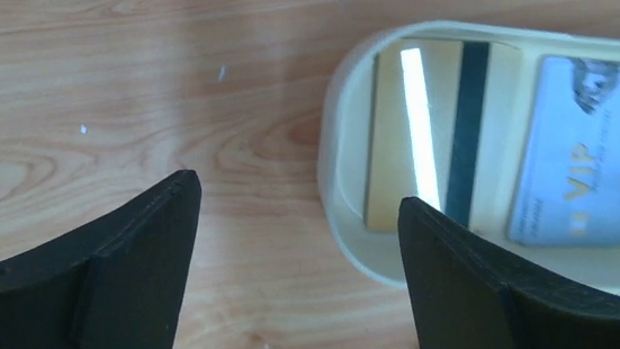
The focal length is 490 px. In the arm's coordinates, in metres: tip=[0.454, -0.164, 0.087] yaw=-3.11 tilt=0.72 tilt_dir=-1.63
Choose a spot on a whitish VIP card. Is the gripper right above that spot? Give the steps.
Whitish VIP card: pixel (594, 105)
Going straight down, the gripper lands at: (281, 160)
Error right in the image ≈ 0.141 m
Error up in the image ≈ 0.028 m
Image right, in the arm's axes = (cos(yaw), sin(yaw)) = (cos(-3.11), sin(-3.11)) = (-1.000, -0.032)
Image up, in the arm's axes = (-sin(yaw), cos(yaw)) = (0.032, -1.000)
Move = error right × image right + error up × image up = 0.141 × (-1.000, -0.032) + 0.028 × (0.032, -1.000) = (-0.140, -0.033) m
New position = tip + move = (0.454, -0.164) + (-0.140, -0.033) = (0.314, -0.197) m
Length of the move = √((-0.140)² + (-0.033)²) = 0.144 m
Lined up (within 0.02 m)? 0.144 ≥ 0.02, so no
